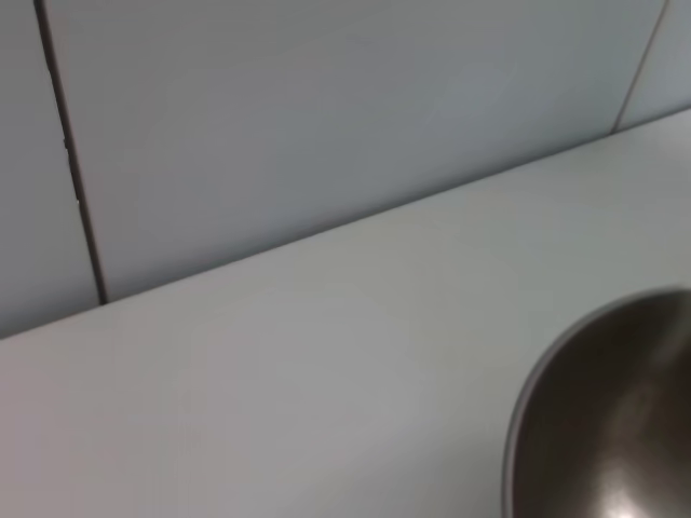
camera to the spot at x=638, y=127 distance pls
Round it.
51cm

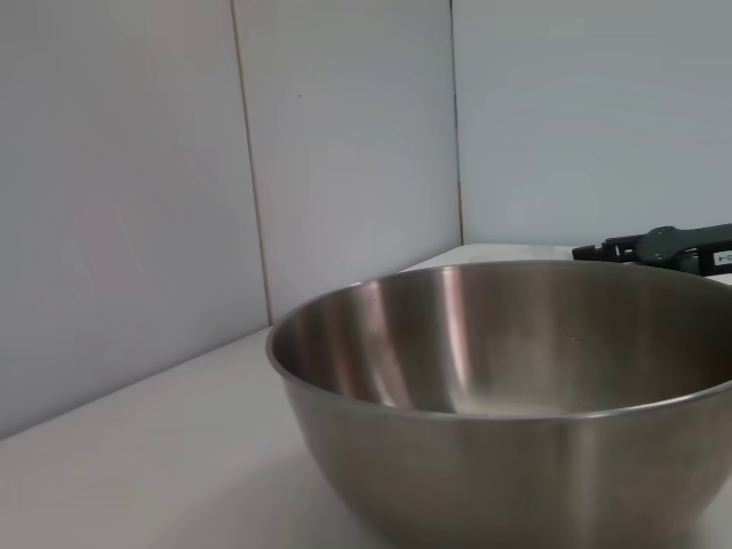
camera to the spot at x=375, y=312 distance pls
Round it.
40cm

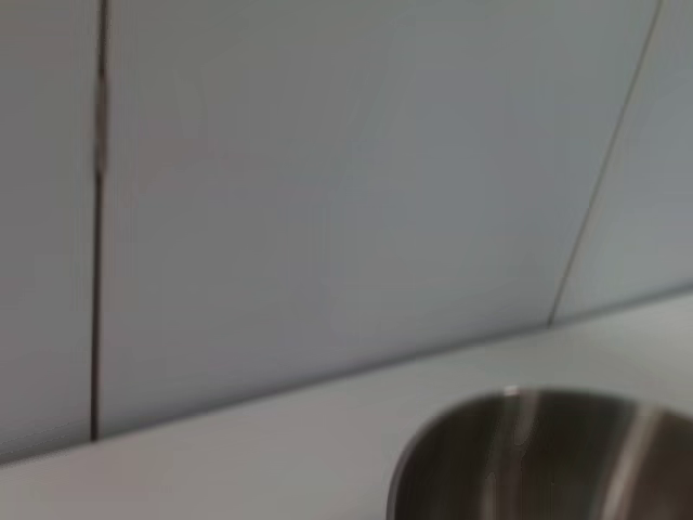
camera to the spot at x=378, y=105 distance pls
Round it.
38cm

